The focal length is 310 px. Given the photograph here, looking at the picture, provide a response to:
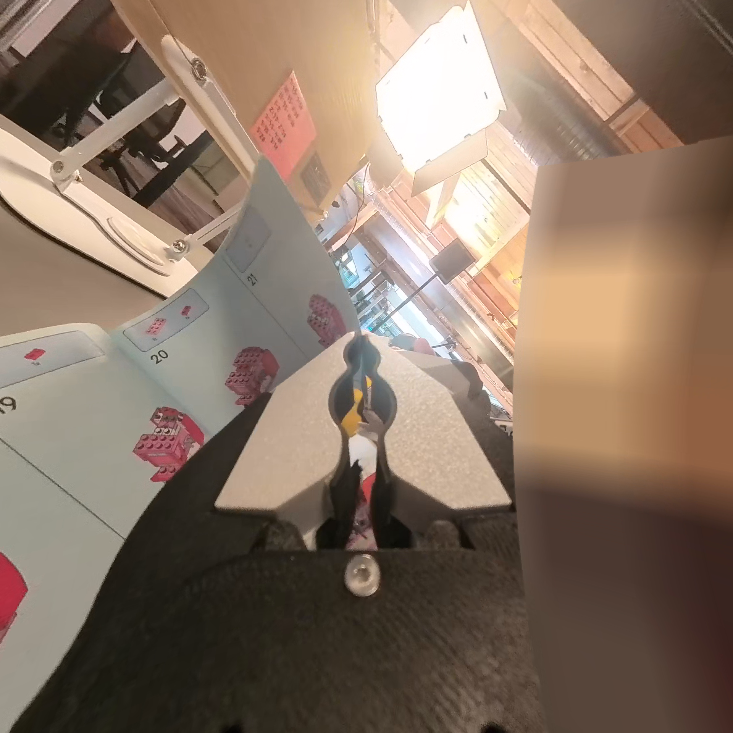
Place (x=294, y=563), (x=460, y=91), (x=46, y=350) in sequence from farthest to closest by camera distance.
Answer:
(x=460, y=91), (x=46, y=350), (x=294, y=563)

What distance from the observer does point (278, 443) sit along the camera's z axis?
78mm

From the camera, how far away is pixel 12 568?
0.311 ft

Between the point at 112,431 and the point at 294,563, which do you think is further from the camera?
the point at 112,431

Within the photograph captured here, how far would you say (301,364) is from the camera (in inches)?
7.26

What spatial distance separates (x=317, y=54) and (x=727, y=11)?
8.336 ft

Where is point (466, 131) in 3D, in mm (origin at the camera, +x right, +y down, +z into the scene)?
(232, -547, 715)

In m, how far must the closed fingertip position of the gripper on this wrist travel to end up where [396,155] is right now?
0.904

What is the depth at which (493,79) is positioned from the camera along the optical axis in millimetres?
612

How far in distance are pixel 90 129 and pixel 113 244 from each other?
416.1cm

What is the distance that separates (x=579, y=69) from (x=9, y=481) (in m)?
3.811

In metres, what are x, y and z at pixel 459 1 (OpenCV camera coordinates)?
(0.666, -2.626, 2.211)

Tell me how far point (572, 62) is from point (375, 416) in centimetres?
371.0

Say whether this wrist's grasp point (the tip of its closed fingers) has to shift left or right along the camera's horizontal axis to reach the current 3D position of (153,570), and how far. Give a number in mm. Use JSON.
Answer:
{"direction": "left", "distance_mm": 38}

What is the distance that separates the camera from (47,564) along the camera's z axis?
102 mm

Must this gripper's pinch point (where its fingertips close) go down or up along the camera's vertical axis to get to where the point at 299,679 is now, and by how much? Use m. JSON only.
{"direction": "down", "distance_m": 0.056}

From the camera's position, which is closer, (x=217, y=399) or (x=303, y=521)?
(x=303, y=521)

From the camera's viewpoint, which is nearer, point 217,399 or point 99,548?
point 99,548

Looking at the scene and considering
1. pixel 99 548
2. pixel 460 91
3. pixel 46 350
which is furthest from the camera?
pixel 460 91

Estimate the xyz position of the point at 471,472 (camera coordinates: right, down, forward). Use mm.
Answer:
(24, 25, 72)

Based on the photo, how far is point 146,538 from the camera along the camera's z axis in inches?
2.31

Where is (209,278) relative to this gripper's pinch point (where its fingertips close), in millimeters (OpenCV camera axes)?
(-91, -36, 26)

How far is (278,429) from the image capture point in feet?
0.272

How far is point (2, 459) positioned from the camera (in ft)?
0.359

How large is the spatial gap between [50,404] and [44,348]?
3.5cm

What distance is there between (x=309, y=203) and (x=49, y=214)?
0.291m

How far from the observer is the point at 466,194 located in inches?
190.13
